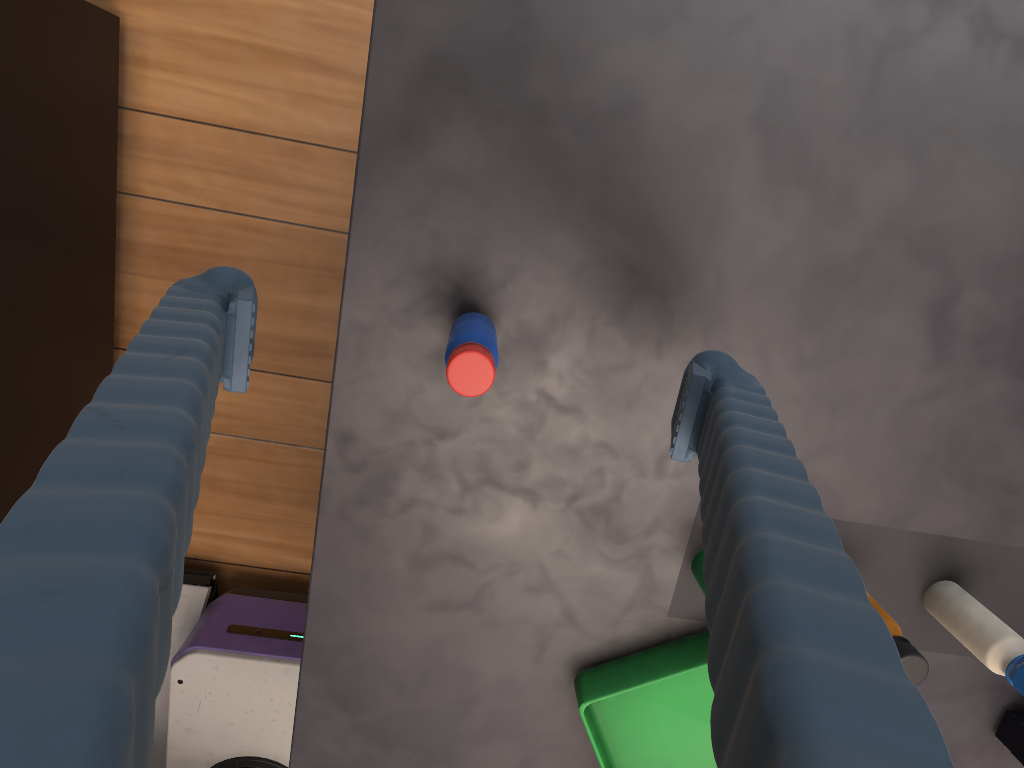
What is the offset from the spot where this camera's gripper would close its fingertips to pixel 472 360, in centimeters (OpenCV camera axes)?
(0.1, 0.1, -1.4)

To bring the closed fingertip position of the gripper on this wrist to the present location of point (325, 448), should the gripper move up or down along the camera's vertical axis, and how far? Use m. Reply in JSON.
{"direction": "down", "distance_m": 0.049}

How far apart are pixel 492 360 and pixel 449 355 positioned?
0.083 feet

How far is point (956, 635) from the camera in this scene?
40.4 centimetres

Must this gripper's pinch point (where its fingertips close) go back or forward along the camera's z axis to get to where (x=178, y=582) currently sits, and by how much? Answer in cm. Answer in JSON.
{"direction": "back", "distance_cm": 18.2}

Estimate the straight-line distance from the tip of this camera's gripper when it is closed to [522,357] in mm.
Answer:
80

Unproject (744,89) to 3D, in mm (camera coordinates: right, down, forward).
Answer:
(122, -154, 343)

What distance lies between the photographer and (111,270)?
1.06 m

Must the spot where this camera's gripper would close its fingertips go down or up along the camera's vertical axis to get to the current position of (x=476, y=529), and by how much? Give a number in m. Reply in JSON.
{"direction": "down", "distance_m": 0.102}

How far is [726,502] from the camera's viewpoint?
16.3 centimetres

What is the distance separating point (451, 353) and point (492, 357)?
1.9cm

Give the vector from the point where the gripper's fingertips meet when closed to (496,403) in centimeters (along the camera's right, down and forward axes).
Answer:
(0.9, 2.3, 8.3)

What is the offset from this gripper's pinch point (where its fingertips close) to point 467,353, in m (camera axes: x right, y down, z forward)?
(-0.002, -0.002, -0.015)

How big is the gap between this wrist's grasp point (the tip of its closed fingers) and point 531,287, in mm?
83

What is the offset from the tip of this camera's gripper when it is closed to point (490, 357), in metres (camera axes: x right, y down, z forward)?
(0.008, -0.001, -0.007)

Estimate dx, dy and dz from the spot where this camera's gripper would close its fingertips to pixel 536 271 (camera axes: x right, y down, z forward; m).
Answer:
(0.032, -0.051, 0.063)

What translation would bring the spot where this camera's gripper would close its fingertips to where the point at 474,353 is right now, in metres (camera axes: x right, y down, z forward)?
(0.001, -0.002, -0.015)

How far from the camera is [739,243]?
0.36 metres

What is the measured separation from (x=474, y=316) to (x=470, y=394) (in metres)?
0.07

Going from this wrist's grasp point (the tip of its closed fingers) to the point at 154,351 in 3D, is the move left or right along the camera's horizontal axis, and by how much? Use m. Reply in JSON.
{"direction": "left", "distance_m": 0.079}
